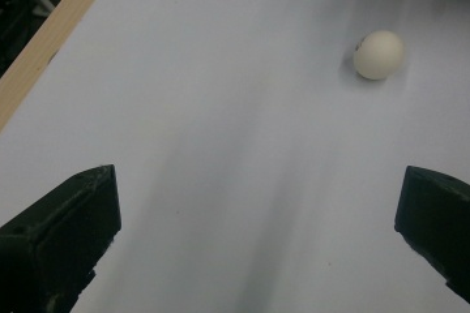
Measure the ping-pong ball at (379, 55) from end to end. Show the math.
True size ≈ 3.8 cm
Endpoints: (379, 31), (379, 78)
Apparent size = 78 − 31 = 47 px
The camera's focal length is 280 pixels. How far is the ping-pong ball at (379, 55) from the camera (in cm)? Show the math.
Depth = focal length × true size / apparent size = 280 × 3.8 / 47 = 22.6 cm
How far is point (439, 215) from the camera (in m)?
0.076
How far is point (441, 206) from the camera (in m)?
0.075
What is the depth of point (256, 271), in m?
0.214
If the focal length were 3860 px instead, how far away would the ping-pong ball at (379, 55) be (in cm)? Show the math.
Depth = focal length × true size / apparent size = 3860 × 3.8 / 47 = 312.1 cm
